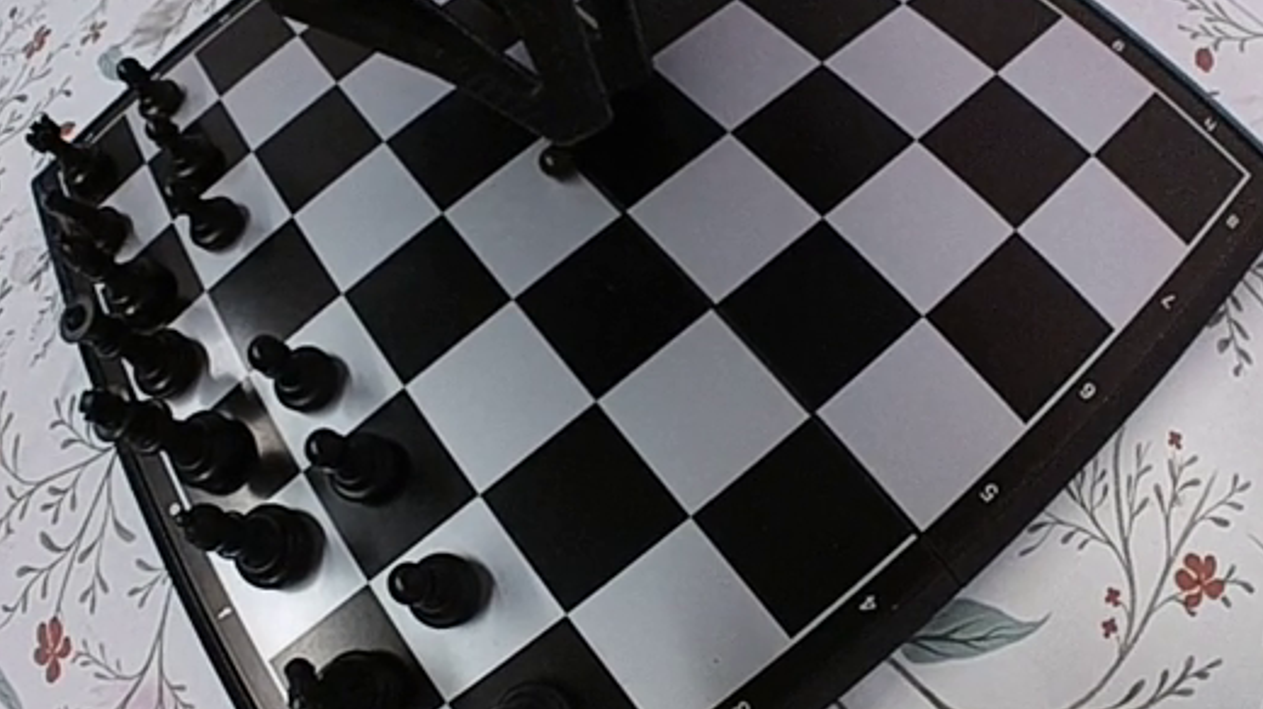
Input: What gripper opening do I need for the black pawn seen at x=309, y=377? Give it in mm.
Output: Close to 14 millimetres.
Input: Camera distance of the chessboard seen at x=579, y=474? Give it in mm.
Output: Depth: 170 millimetres.
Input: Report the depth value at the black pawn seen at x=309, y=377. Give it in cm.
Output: The black pawn seen at x=309, y=377 sits about 18.6 centimetres away.
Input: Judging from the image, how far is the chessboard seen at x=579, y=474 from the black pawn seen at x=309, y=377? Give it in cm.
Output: The distance is about 6.7 centimetres.
